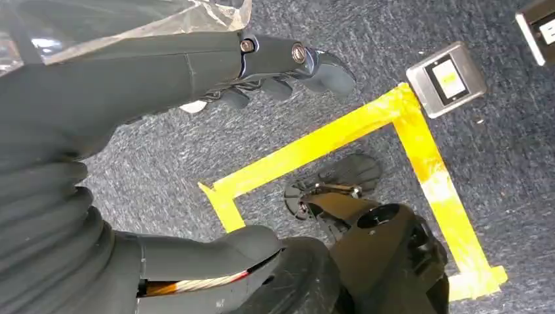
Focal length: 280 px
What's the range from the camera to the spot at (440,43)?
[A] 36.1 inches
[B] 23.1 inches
[B]
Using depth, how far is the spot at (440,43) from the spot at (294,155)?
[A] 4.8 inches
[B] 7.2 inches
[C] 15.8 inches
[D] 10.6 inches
[C]
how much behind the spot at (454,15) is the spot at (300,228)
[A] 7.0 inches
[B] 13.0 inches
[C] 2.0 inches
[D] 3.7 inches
[A]
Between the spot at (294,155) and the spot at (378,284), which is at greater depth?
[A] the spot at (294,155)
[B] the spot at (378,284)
[A]
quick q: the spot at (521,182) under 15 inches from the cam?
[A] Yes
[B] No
[B]
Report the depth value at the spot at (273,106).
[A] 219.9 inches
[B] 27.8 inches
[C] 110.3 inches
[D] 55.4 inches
[B]
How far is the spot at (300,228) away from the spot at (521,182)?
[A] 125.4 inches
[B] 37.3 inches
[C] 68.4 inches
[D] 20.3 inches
[D]
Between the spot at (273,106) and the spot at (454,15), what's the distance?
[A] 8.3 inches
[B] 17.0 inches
[B]
